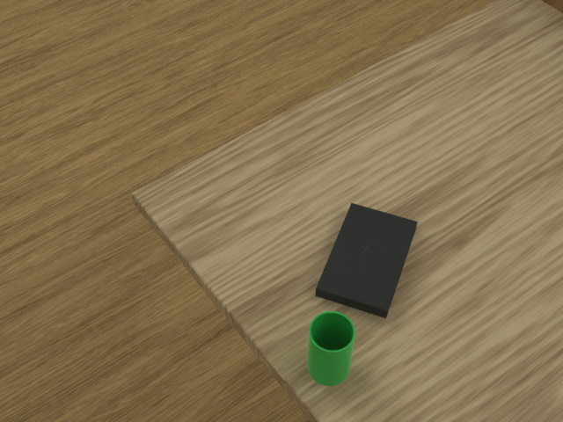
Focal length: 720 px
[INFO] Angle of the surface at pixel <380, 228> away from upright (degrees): 90
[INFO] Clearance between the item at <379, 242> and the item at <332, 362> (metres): 0.06
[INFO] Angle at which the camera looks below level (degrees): 51
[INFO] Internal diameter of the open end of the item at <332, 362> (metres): 0.05
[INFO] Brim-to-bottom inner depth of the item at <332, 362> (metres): 0.08
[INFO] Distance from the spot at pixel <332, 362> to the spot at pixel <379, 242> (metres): 0.21
